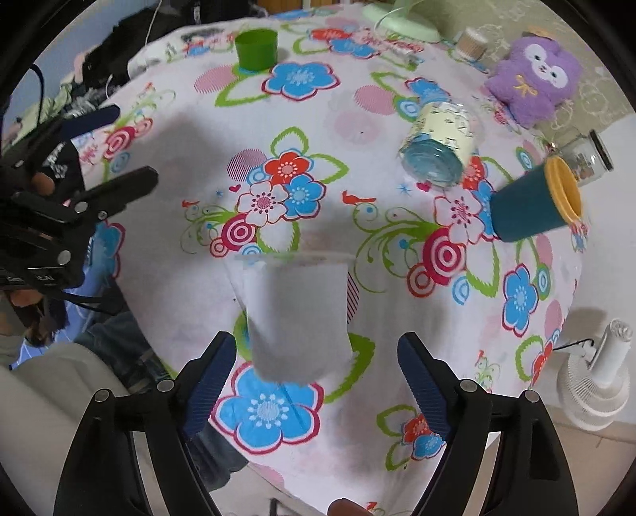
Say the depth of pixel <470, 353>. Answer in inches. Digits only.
7.7
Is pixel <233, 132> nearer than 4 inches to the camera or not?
no
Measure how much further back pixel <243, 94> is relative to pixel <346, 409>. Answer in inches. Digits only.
1.3
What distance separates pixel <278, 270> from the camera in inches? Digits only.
4.8
